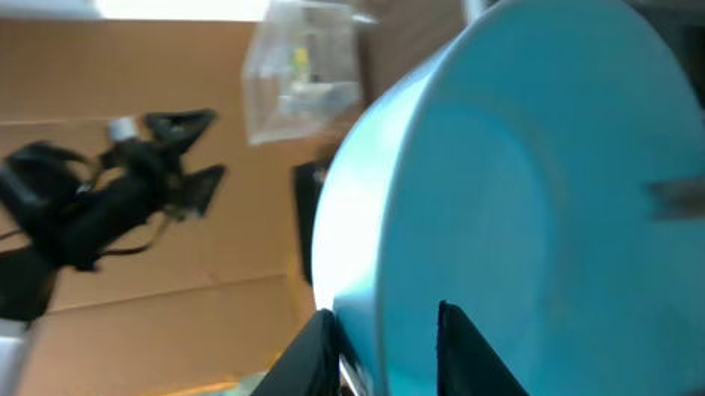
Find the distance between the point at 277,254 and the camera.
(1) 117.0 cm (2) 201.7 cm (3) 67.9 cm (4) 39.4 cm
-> 1
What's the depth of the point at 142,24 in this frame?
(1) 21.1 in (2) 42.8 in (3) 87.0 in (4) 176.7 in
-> 2
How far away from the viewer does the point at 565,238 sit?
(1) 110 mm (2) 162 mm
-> 2
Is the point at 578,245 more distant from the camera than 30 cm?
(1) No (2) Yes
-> 1
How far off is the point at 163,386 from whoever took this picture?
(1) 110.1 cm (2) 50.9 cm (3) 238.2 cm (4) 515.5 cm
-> 1
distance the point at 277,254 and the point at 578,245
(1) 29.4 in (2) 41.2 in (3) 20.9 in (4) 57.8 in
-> 2
